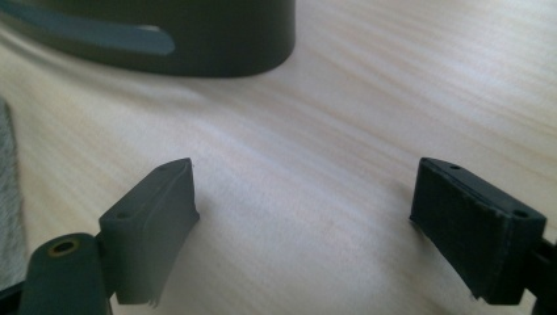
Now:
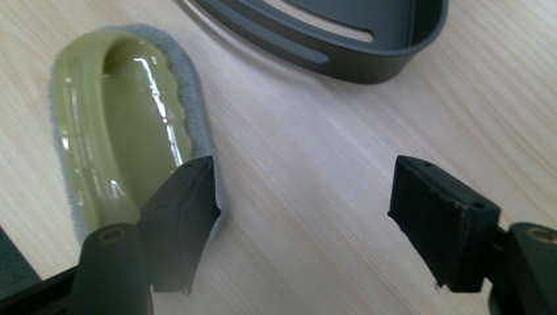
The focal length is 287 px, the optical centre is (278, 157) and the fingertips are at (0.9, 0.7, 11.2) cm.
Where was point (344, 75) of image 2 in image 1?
[214, 69]
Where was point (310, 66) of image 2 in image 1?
[163, 65]
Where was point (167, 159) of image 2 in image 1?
out of view
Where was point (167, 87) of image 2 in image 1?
out of view
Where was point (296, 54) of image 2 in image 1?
[136, 50]
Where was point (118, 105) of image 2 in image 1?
out of view
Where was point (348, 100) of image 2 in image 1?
[228, 99]
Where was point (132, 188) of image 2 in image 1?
out of view
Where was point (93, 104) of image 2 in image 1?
out of view
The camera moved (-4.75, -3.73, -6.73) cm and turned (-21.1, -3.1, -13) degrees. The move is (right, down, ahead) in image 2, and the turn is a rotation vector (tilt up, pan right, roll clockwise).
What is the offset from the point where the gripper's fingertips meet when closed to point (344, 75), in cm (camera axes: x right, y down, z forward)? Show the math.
In image 1: (214, 69)
Lens distortion: small
Without the rotation = (214, 69) rotated by (21.1, 3.1, 13) degrees = (257, -80)
Disparity in y = -80 - 75 = -155 px
Pixels from centre = -80 - 157 = -237 px
Depth = (focal length * move down - pixels from centre * move ahead) / disparity = (287 * (-3.73) - (-237) * (-6.73)) / (-155) = (-1070.51 - 1595.01) / (-155) = -2665.52 / (-155) = 17.2 cm
Right of the camera = (x - centre x) * depth / focal length = (344 - 278) * 17.2 / 287 = 4.0 cm
Down from the camera = (y - centre y) * depth / focal length = (75 - 157) * 17.2 / 287 = -4.9 cm
Offset = (right, down, depth) - fingertips = (4.0, -4.9, 17.2) - (0.9, 0.7, 11.2) = (3.1, -5.6, 6.0) cm
Would closing now pinch that exact spot? no
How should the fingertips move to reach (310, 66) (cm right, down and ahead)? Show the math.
In image 1: (163, 65)
Lens distortion: small
Without the rotation = (163, 65) rotated by (21.1, 3.1, 13) degrees = (198, -100)
Disparity in y = -100 - 66 = -166 px
Pixels from centre = -100 - 157 = -257 px
Depth = (focal length * move down - pixels from centre * move ahead) / disparity = (287 * (-3.73) - (-257) * (-6.73)) / (-166) = (-1070.51 - 1729.61) / (-166) = -2800.12 / (-166) = 16.9 cm
Right of the camera = (x - centre x) * depth / focal length = (310 - 278) * 16.9 / 287 = 1.9 cm
Down from the camera = (y - centre y) * depth / focal length = (66 - 157) * 16.9 / 287 = -5.4 cm
Offset = (right, down, depth) - fingertips = (1.9, -5.4, 16.9) - (0.9, 0.7, 11.2) = (1.0, -6.1, 5.7) cm
Would closing now pinch that exact spot? no
